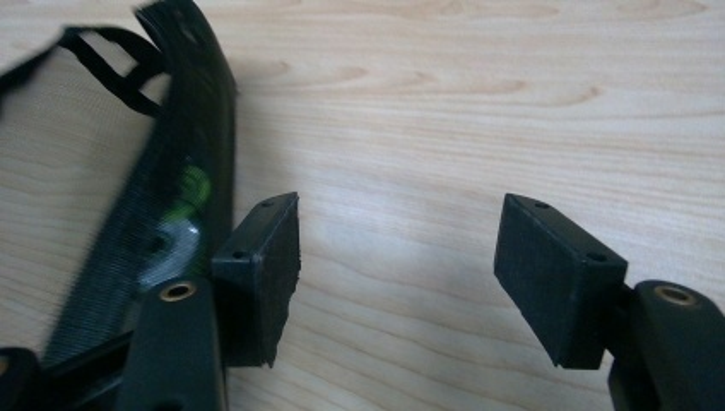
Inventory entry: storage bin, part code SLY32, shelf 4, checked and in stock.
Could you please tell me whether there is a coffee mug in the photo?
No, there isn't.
Distance from camera: which is greater, the pouch located at column 161, row 187 or the point at column 570, row 310?
the pouch located at column 161, row 187
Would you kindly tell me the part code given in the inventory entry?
The part code is SLY32.
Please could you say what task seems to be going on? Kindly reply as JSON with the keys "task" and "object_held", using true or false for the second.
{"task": "moving an open gripper near a dark mesh item on a wood-grain surface", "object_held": false}
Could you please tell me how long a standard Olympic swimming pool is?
A standard Olympic swimming pool is 50 metres long.
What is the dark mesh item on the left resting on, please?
A light wood-grain surface.
